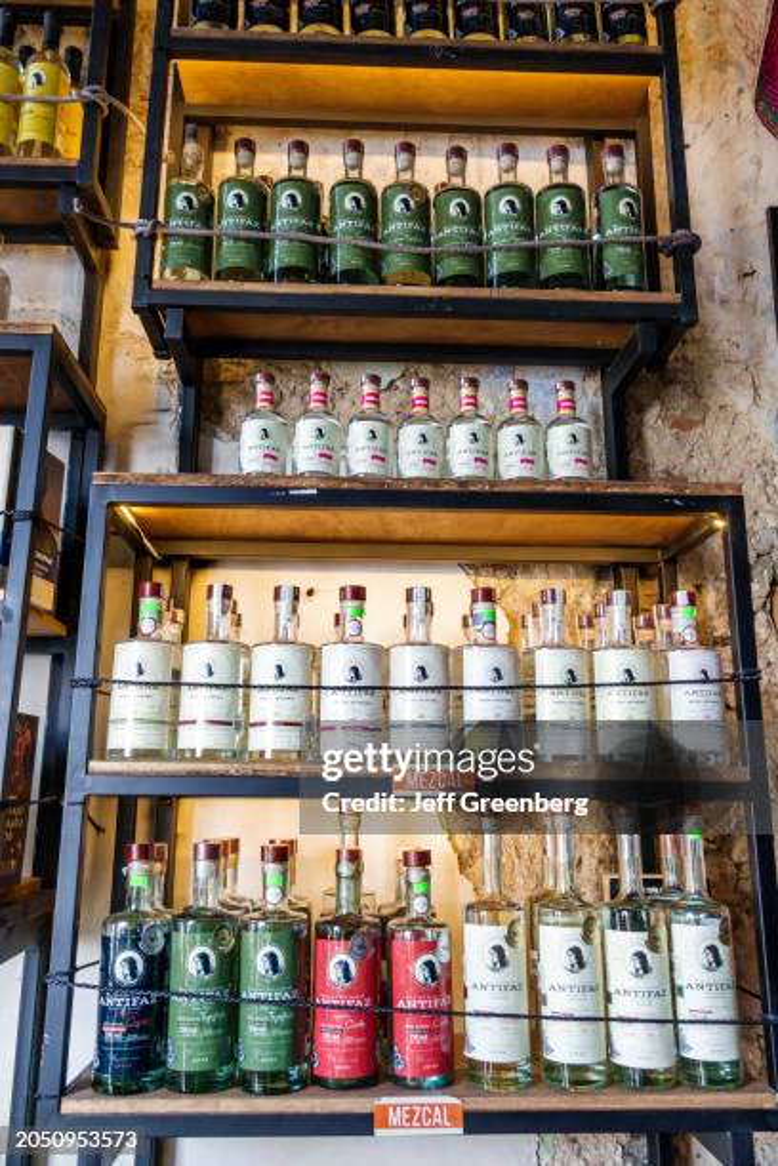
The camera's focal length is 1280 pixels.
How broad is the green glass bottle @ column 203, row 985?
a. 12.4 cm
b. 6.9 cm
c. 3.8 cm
b. 6.9 cm
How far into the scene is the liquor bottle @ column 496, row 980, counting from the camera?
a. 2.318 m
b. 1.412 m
b. 1.412 m
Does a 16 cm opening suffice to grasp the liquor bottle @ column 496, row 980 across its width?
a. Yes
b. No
a. Yes
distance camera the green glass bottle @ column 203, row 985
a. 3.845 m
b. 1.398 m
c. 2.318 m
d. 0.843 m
b. 1.398 m
